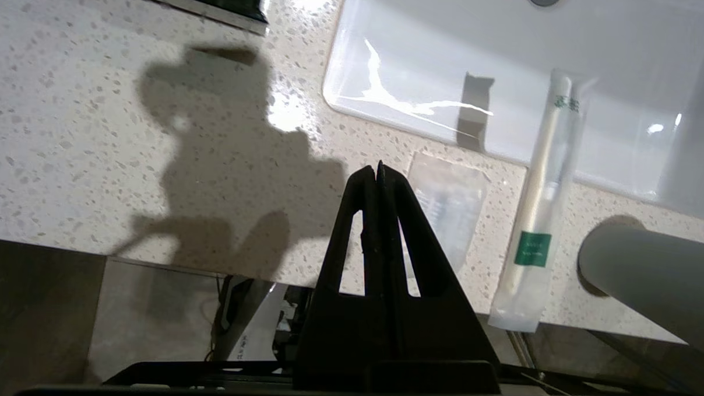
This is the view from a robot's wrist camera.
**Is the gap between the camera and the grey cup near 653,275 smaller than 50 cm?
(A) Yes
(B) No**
(A) Yes

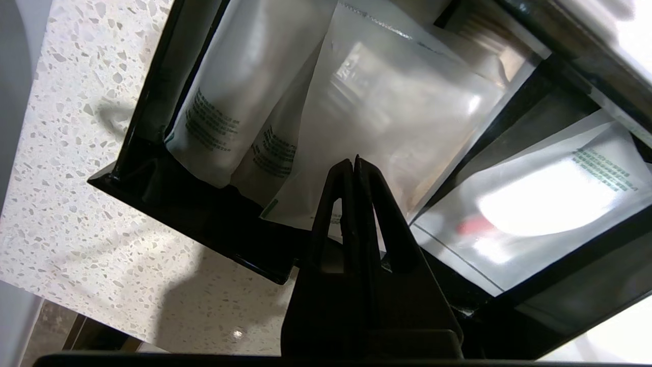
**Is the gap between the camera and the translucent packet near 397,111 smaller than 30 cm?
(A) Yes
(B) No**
(A) Yes

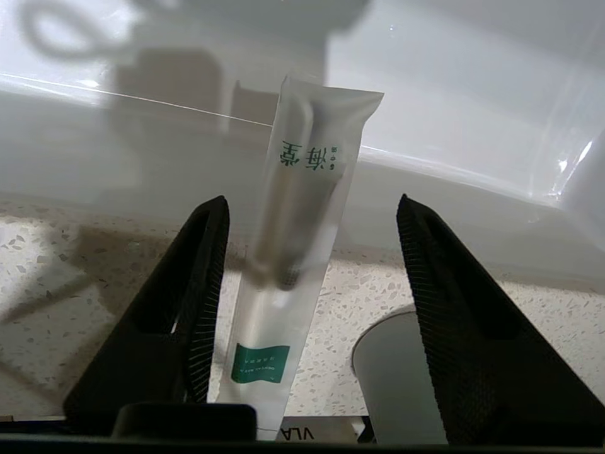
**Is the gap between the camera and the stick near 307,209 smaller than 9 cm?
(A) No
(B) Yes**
(A) No

